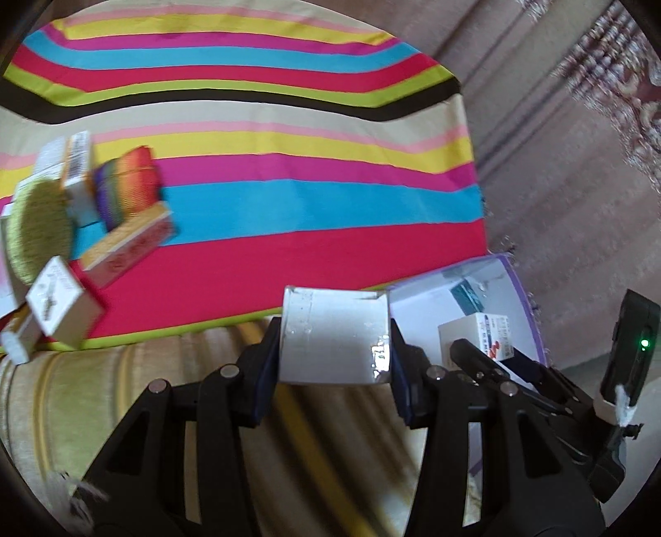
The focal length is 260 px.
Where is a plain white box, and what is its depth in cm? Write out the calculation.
Location: (335, 336)
Edge pixels: (281, 335), (390, 340)
Apparent size = √((390 − 281)² + (340 − 335)²) = 109 px
Actual size ≈ 4.1 cm
Depth = focal length × actual size ÷ apparent size = 260 × 4.1 ÷ 109 = 9.8 cm
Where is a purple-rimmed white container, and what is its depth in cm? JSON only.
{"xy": [524, 297], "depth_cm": 34.8}
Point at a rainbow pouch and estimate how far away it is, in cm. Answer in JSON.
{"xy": [128, 186], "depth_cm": 14.1}
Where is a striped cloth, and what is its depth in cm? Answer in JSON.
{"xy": [289, 206], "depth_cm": 23.6}
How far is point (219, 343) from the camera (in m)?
0.13
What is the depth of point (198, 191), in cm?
20.3
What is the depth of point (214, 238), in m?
0.19
